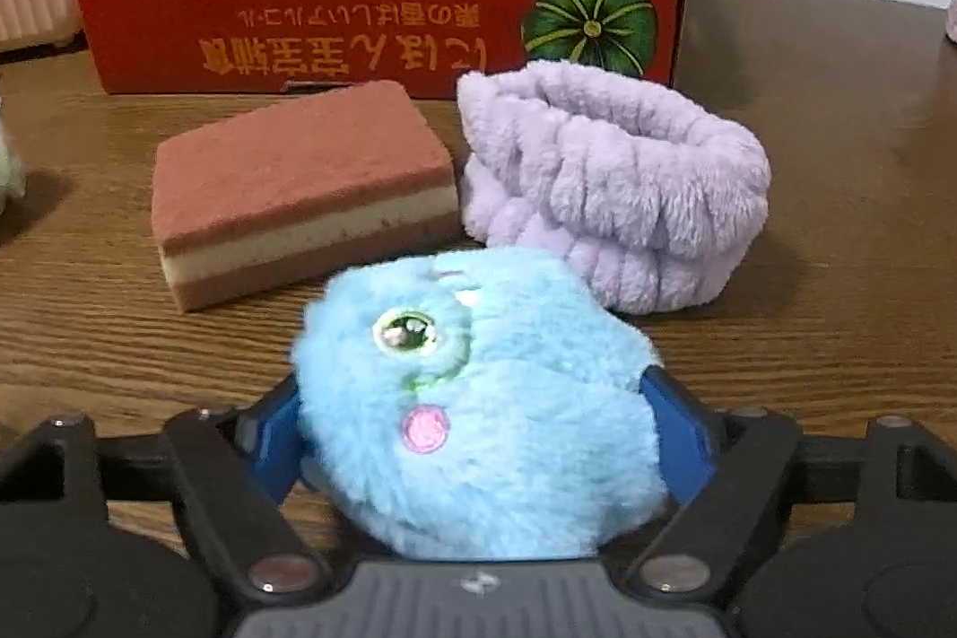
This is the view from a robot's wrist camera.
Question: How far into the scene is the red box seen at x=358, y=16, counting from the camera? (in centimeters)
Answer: 29.7 centimeters

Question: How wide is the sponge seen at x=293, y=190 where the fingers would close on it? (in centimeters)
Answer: 9.8 centimeters

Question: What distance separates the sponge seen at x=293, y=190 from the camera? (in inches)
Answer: 8.0 inches

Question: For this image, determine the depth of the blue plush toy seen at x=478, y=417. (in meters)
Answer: 0.111 meters

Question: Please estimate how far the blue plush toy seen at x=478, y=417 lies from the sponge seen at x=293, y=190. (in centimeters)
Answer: 11.6 centimeters

